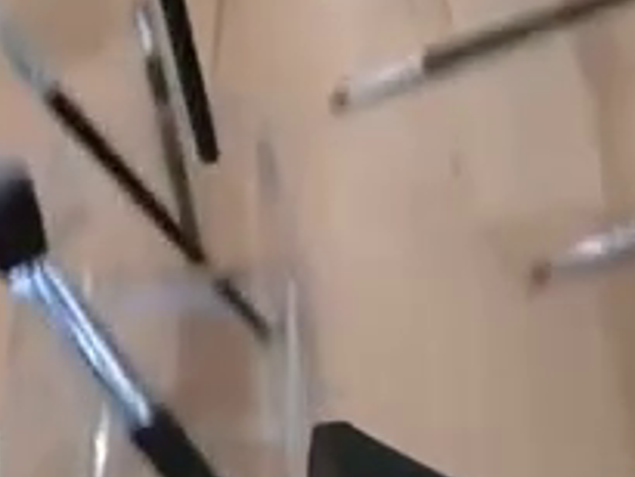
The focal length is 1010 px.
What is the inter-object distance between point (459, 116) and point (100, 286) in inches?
5.70

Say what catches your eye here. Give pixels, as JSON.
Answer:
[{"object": "container", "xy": [171, 391]}]

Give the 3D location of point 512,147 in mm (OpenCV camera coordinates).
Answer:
(64, -31, 377)

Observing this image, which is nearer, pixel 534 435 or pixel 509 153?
pixel 534 435

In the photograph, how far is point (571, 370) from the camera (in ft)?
1.05

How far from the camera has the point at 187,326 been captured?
1.067ft

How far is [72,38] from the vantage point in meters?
0.42

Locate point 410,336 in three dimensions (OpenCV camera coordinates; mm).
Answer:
(27, 31, 326)

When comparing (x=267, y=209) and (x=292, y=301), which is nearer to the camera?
(x=292, y=301)

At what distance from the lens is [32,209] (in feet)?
0.72

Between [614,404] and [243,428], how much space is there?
0.10 m

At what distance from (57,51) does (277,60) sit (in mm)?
92

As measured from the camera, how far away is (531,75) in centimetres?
40.0

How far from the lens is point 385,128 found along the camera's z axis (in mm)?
383

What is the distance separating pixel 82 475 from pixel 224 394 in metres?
0.05

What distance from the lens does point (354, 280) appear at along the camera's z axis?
0.34 m

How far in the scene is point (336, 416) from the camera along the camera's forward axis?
30.6 cm

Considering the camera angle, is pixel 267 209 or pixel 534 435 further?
pixel 267 209
